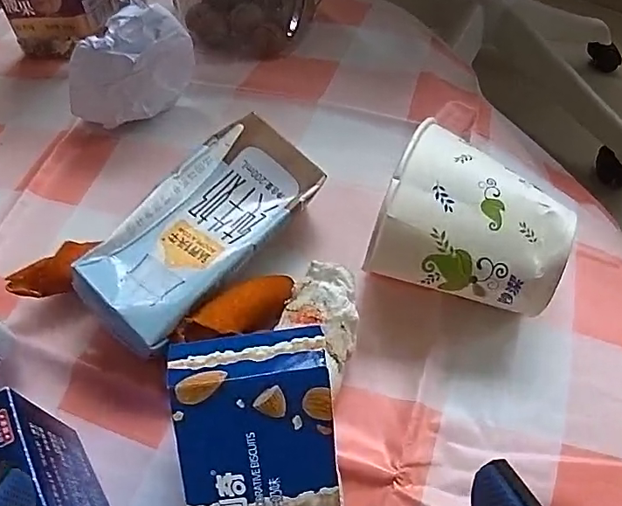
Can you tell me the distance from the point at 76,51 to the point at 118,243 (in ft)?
0.484

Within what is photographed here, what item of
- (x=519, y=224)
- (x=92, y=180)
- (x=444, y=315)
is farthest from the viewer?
(x=92, y=180)

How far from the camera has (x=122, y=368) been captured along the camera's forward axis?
9.19 inches

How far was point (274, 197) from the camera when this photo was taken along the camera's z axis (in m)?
0.255

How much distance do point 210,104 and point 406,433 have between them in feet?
0.788

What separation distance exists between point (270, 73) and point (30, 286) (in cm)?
21.5

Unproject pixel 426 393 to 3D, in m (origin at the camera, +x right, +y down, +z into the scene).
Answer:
(0.051, 0.059, 0.224)

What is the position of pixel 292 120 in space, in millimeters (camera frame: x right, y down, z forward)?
(-11, -83, 328)

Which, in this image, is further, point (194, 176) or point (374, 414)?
point (194, 176)

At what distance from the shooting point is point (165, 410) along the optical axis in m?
0.222

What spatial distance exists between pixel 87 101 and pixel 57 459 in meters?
0.221

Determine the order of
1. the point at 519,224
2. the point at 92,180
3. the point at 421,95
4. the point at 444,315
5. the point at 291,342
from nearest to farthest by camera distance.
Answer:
the point at 291,342, the point at 519,224, the point at 444,315, the point at 92,180, the point at 421,95

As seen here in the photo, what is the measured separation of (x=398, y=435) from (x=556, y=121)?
68.0 cm

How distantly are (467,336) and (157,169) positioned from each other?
0.198 meters

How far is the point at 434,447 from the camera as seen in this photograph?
209 millimetres

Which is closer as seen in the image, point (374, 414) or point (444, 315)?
point (374, 414)

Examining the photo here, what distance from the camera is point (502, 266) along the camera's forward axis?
21.1 cm

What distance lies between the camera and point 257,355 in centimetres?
18.7

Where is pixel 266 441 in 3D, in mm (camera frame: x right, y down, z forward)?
(-15, 64, 174)

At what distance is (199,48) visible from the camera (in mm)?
384

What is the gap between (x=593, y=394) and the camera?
0.221 meters

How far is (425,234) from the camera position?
0.214 m

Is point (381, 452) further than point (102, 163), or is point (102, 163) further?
point (102, 163)
